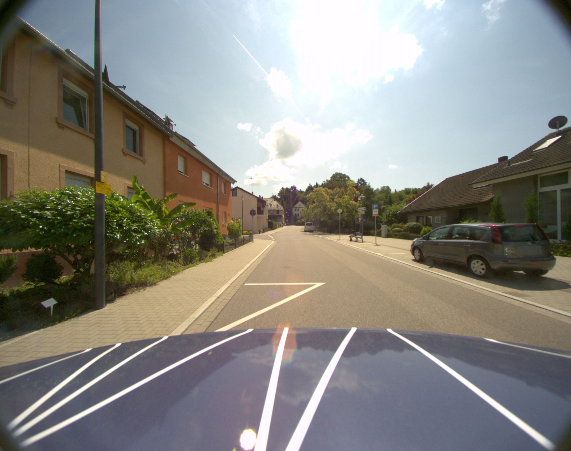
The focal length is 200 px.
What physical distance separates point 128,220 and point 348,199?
128 ft

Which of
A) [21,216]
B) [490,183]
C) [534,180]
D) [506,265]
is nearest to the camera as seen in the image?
[21,216]

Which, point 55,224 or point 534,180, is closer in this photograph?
point 55,224

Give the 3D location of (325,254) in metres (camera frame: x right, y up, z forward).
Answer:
(2.26, -1.55, 11.58)

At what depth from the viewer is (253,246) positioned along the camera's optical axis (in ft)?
50.9

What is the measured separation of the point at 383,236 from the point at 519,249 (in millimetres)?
18440

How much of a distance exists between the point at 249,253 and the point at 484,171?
26125 millimetres

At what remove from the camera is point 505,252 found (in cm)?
515

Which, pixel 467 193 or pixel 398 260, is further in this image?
pixel 467 193

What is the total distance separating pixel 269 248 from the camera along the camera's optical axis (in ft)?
49.3

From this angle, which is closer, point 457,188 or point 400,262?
point 400,262

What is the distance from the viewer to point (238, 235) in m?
16.9

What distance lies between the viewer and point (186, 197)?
1291 cm

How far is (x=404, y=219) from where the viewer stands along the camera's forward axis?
27.0 m

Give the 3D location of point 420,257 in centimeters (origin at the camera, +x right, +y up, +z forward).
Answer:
(532, -119, 799)

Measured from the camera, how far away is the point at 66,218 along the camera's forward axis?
12.2 feet

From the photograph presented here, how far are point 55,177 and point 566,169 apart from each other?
71.3ft

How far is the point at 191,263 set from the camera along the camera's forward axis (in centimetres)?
798

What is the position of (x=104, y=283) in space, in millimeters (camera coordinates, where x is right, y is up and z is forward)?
(-4614, -1416, 5076)

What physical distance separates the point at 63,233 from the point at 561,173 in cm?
2097

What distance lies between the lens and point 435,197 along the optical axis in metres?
23.3

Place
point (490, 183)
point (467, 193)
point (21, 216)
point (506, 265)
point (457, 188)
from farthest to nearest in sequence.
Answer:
point (457, 188), point (467, 193), point (490, 183), point (506, 265), point (21, 216)

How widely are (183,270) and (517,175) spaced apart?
19.2 meters
